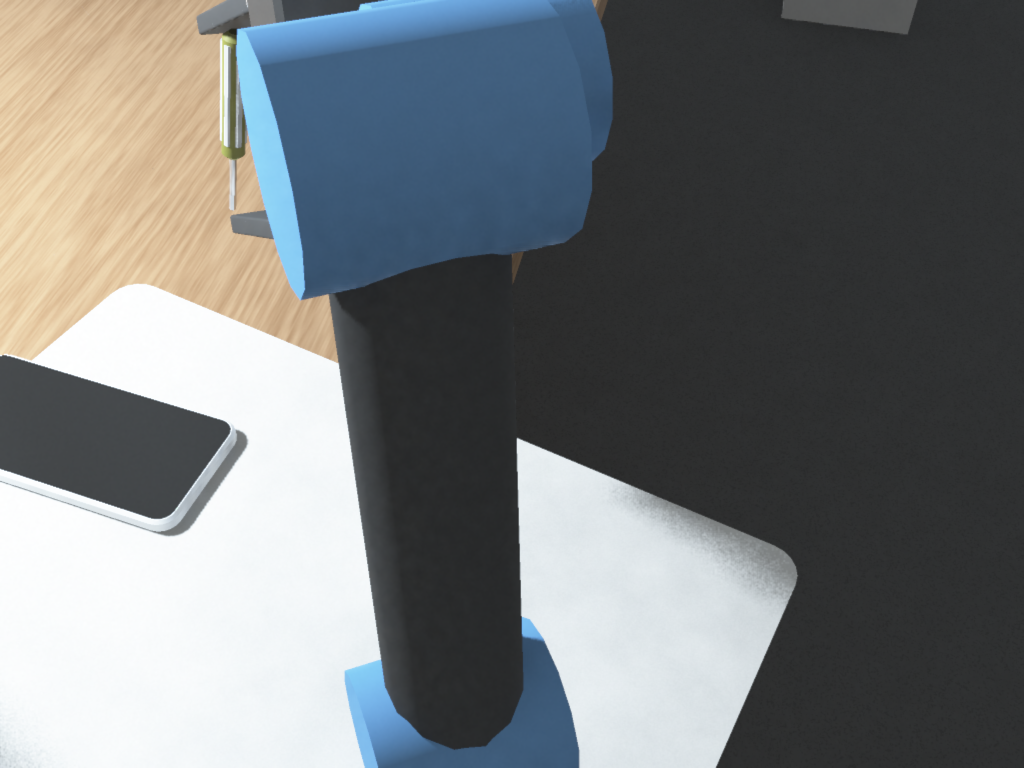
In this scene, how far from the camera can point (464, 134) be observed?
0.725 ft

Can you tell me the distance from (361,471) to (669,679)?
26.4 centimetres

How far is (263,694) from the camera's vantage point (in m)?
0.49

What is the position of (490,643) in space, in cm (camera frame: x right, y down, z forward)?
(-0.6, 7.1, 31.8)

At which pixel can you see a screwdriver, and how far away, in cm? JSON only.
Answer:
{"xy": [231, 110], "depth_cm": 57.3}

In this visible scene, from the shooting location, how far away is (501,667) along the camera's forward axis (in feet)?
1.08

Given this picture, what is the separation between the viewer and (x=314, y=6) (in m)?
0.42

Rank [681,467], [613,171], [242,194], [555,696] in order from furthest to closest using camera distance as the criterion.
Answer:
[613,171] > [681,467] > [242,194] > [555,696]

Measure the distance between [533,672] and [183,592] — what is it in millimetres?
234

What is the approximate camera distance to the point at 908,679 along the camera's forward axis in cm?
125.8

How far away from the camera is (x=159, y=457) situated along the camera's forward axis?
0.57m

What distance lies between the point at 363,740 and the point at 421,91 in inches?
8.71

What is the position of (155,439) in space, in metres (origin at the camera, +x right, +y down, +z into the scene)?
(-0.177, 0.028, 0.581)

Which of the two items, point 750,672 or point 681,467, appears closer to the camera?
point 750,672

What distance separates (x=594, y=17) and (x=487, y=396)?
4.74 inches

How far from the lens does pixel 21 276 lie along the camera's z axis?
67.7 cm

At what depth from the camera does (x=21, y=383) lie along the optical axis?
60.5 centimetres

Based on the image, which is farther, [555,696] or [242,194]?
[242,194]
